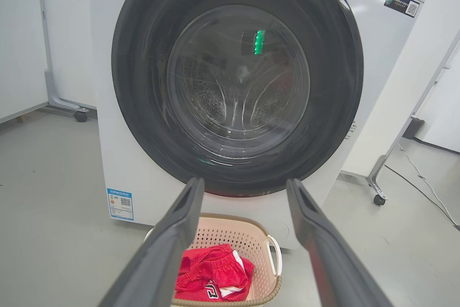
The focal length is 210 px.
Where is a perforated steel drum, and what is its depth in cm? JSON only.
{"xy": [236, 98], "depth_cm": 46.5}
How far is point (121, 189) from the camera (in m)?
0.539
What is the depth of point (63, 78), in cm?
94.3
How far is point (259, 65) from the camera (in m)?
0.421
